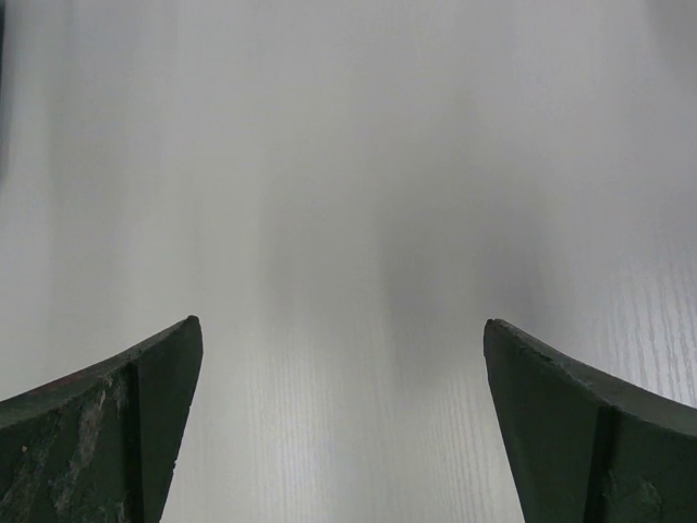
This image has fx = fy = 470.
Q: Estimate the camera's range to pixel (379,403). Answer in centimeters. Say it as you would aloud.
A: Twenty-five centimetres
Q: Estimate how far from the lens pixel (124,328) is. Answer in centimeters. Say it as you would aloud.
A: Thirty-three centimetres
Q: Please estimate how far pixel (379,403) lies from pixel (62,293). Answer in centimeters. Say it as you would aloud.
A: Twenty-seven centimetres
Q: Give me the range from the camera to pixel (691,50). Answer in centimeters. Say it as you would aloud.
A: Twenty-one centimetres
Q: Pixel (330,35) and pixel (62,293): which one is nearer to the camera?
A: Pixel (330,35)
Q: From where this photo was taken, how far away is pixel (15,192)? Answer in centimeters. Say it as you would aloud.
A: Forty centimetres
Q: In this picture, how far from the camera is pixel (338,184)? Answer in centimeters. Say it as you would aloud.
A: Twenty-eight centimetres
